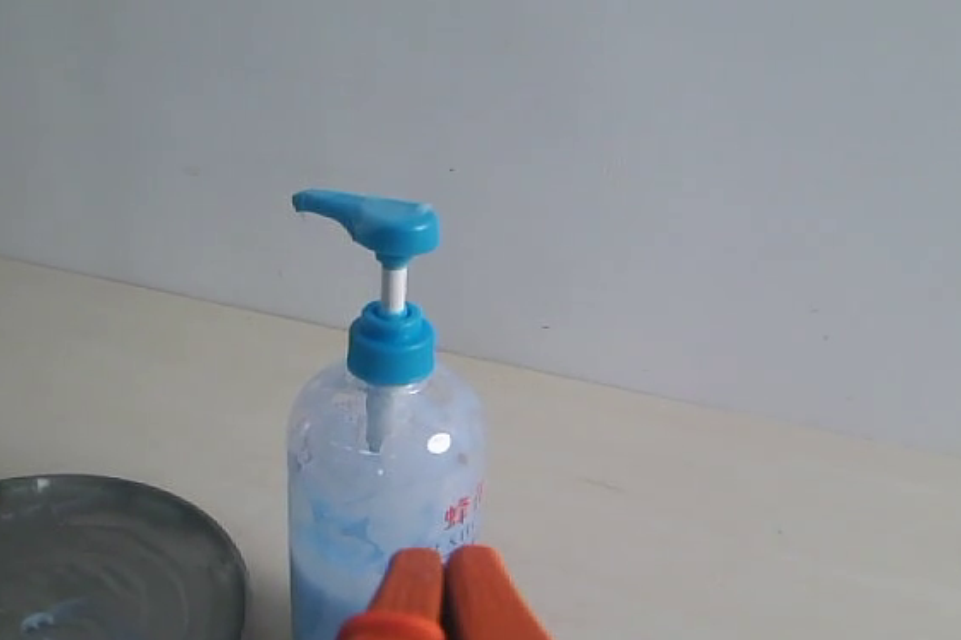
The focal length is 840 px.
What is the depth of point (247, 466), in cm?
60.2
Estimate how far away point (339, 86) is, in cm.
65.8
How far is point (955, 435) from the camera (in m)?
0.645
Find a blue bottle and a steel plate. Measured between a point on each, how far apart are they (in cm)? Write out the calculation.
Blue bottle: pixel (382, 464), depth ≈ 33.5 cm
Steel plate: pixel (62, 635), depth ≈ 46.1 cm
Offset across the image ≈ 20.9 cm
Depth offset = 46.1 − 33.5 = 12.6 cm
Distance = √(offset across the image² + depth offset²) = √(20.9² + 12.6²) = 24.4 cm
